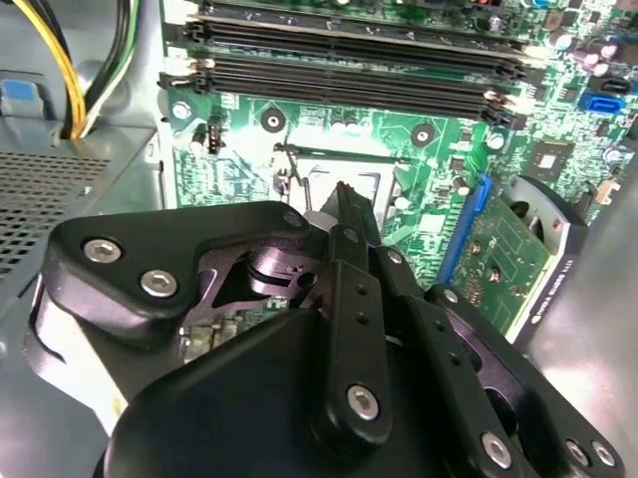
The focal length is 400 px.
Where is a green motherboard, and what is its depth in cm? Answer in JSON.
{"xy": [406, 100], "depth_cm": 18.5}
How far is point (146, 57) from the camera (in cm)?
18.1
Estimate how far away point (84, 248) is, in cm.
7.1
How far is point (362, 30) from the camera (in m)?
0.150
